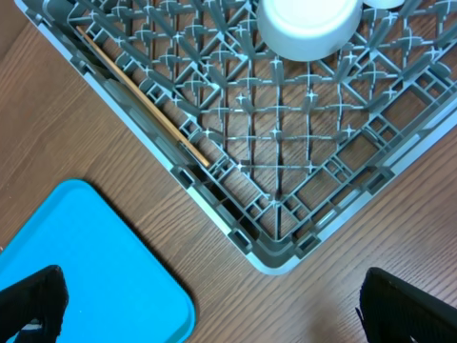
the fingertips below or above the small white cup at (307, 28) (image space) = Below
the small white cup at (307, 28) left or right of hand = Right
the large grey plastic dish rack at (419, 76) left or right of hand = Right
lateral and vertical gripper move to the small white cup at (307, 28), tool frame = 9cm right / 7cm up
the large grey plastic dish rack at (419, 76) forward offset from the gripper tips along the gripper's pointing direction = 30cm
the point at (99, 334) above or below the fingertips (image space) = Below
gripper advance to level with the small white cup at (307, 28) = 28cm
